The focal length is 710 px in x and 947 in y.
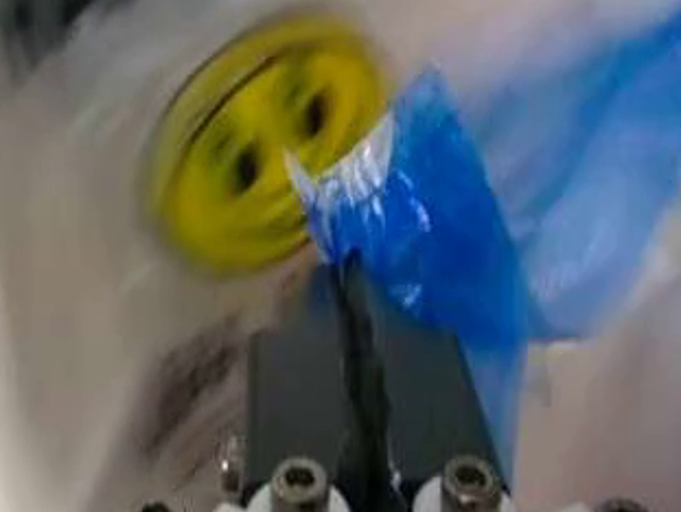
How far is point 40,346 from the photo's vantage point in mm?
230

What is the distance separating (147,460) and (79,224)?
0.256 feet

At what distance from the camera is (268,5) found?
0.946ft

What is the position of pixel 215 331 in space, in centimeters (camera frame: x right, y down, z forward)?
(-5.4, 2.5, 30.5)

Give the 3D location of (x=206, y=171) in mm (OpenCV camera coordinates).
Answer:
(-55, -26, 289)

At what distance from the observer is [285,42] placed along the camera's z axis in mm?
294

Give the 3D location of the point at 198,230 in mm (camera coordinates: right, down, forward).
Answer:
(-59, -8, 292)

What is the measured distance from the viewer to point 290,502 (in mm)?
87

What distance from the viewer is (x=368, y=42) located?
31.2 cm

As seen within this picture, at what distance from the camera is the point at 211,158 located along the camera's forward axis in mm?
289

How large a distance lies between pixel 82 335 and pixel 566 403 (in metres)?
0.245

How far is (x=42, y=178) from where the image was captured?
9.85 inches

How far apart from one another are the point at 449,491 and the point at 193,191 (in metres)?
0.216

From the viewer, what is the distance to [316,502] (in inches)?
3.44

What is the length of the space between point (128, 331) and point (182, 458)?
0.051 meters

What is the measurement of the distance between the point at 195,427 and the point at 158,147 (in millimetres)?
93

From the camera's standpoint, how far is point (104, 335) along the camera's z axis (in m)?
0.270
